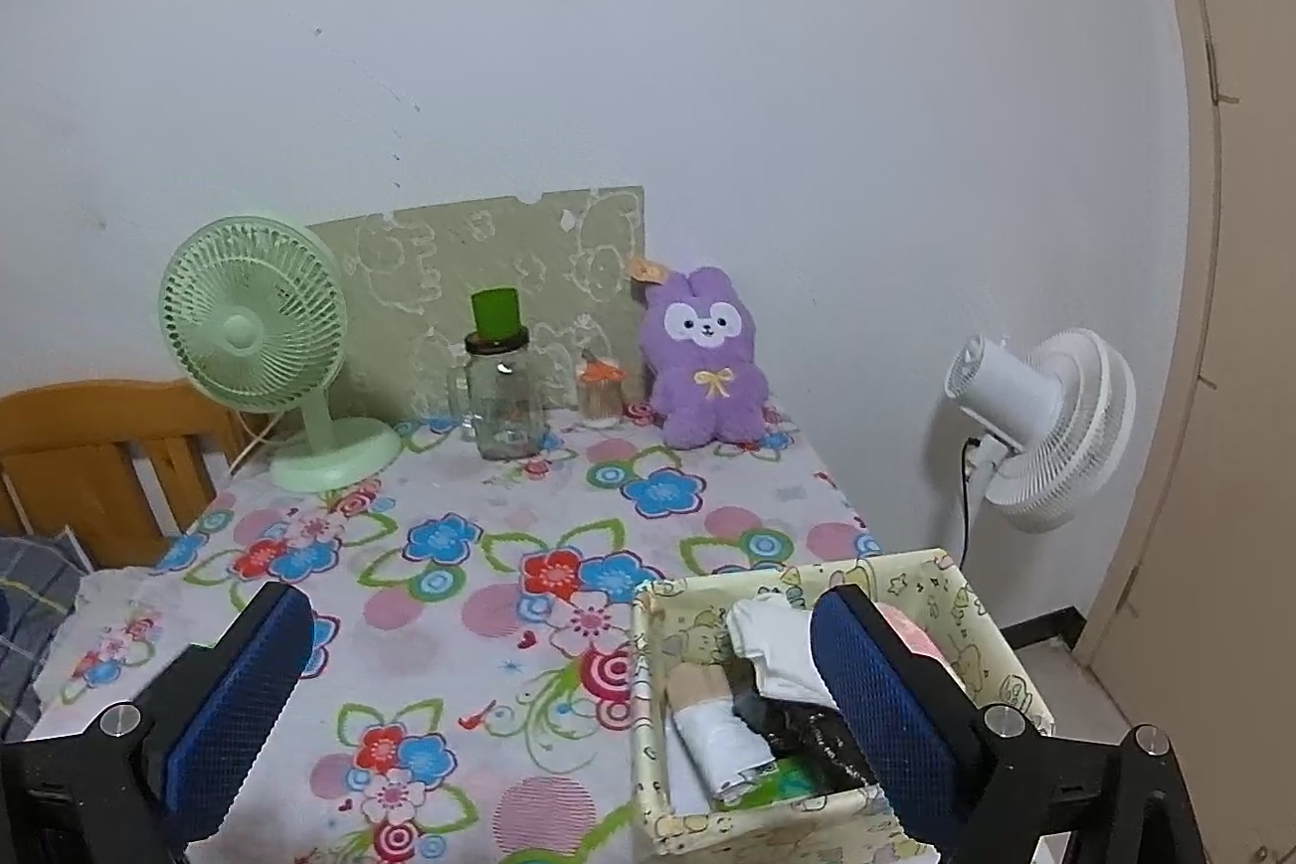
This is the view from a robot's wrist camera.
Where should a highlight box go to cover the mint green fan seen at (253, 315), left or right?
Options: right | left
left
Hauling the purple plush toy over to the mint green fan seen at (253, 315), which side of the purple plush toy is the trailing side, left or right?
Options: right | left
right
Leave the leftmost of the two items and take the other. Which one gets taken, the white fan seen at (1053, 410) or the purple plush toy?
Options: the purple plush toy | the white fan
the white fan
